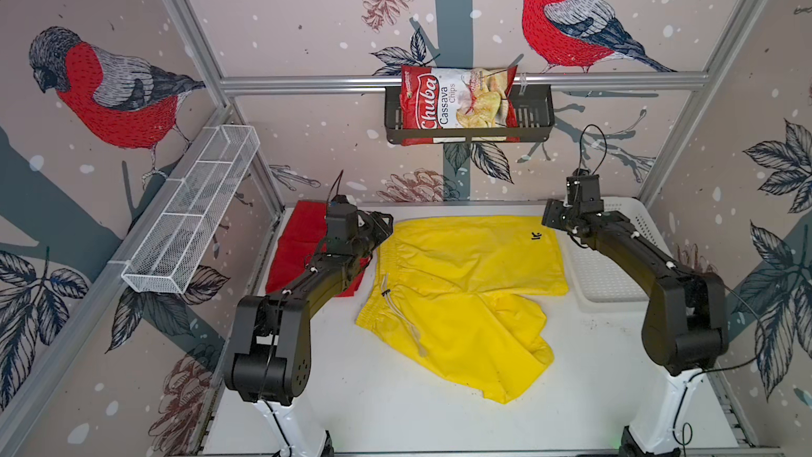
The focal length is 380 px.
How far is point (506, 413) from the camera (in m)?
0.832
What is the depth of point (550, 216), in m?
0.906
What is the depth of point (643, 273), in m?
0.598
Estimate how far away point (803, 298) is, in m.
0.720
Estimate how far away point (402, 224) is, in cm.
113.5
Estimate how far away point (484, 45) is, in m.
0.928
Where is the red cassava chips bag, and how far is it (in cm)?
(433, 98), 90.7 cm
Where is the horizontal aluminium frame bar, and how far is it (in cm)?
(607, 80), 96.0 cm
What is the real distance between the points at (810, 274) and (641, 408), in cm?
41.5
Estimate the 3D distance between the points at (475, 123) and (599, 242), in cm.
40.8
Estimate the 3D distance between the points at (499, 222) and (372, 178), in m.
0.426
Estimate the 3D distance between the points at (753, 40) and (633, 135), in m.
0.325
